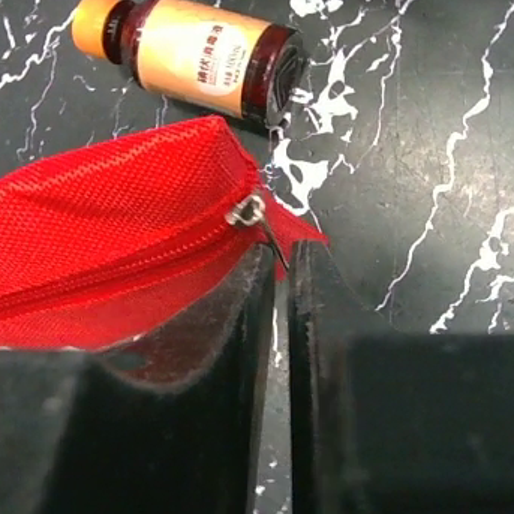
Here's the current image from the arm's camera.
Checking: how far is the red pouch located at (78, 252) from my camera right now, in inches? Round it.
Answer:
That's 6 in.
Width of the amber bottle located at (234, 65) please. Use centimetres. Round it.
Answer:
It's about 4 cm across.
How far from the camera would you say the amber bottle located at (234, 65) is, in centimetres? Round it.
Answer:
Maybe 24 cm.
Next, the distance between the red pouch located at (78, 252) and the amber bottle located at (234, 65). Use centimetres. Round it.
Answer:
About 11 cm apart.
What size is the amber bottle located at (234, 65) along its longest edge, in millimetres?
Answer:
It's about 102 mm long.
